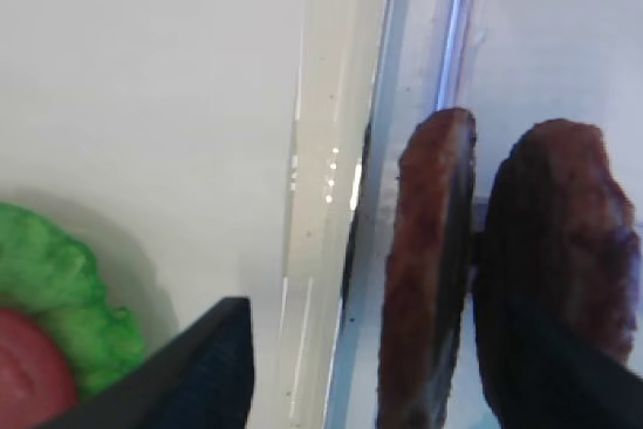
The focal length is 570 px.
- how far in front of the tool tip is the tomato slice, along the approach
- ~42 millimeters
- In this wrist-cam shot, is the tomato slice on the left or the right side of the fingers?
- Left
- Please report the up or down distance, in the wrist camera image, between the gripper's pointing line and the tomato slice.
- Down 46 millimeters
